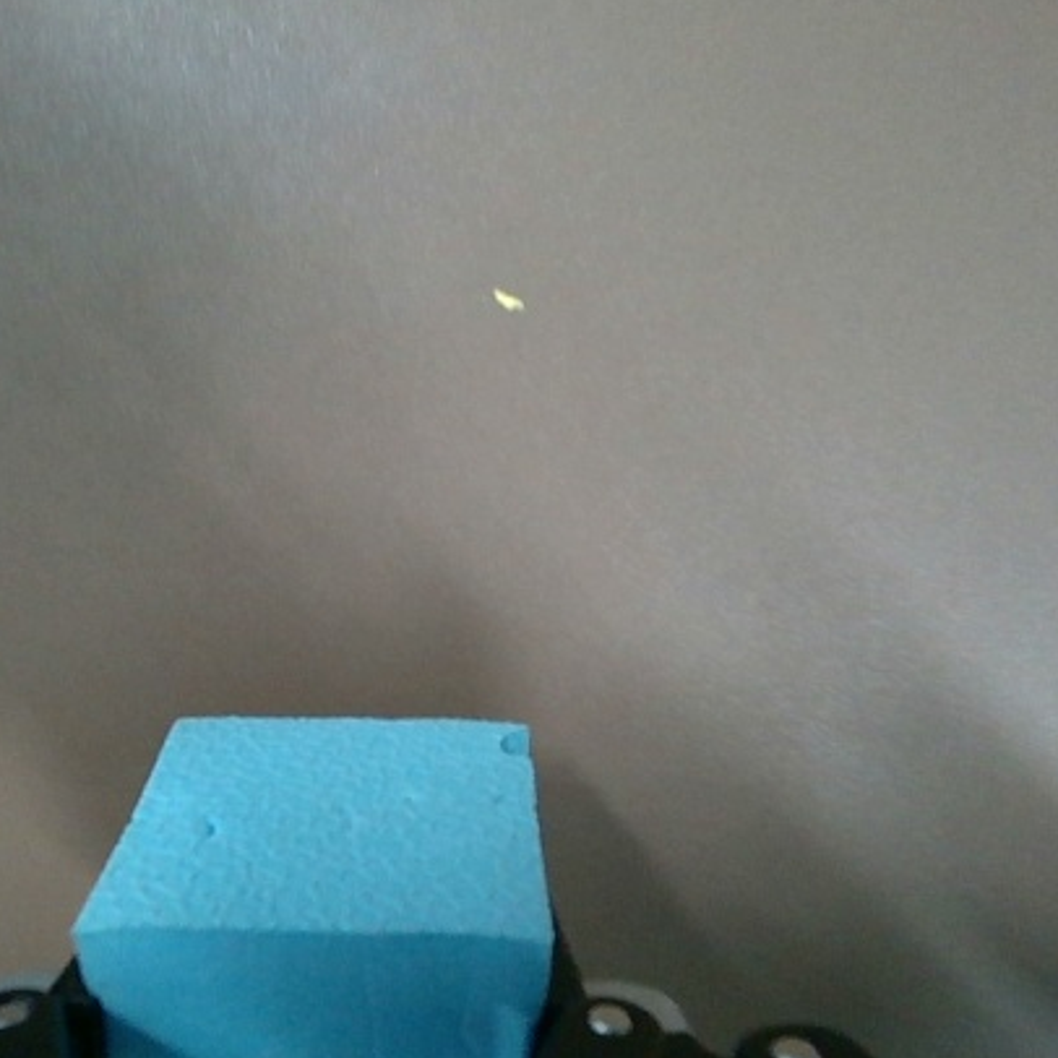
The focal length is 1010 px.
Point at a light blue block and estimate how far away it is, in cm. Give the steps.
Pixel: (316, 921)
Endpoints: (78, 946), (547, 957)
Apparent size = √((547 − 78)² + (957 − 946)²) = 469 px
Actual size ≈ 5.6 cm
Depth = focal length × actual size / apparent size = 1010 × 5.6 / 469 = 12.1 cm
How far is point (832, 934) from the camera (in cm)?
20.8
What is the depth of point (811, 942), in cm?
20.9
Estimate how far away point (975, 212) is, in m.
0.184
